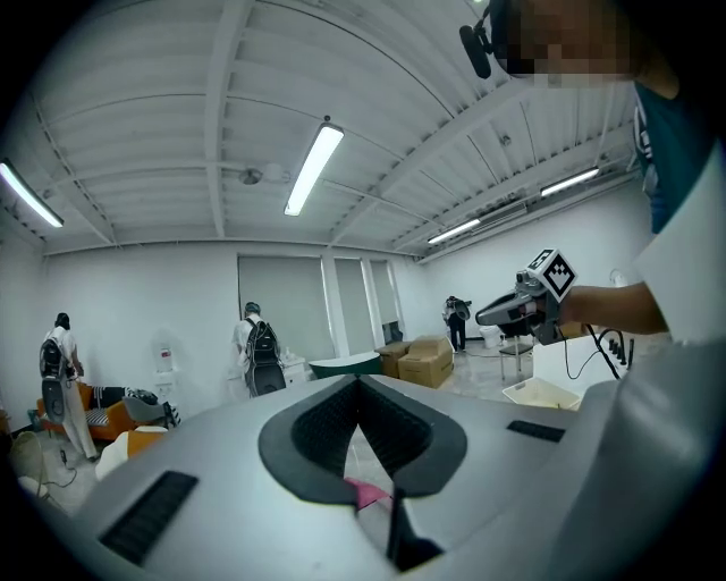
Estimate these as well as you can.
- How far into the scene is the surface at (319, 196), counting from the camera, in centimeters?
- 218.0 cm
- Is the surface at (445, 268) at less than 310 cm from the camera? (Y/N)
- N
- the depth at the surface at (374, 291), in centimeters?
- 396.2 cm
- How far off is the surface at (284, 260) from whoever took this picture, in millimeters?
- 3052 mm
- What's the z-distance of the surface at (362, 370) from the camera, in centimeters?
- 257.0 cm
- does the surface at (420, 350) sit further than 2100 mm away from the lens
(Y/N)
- Y
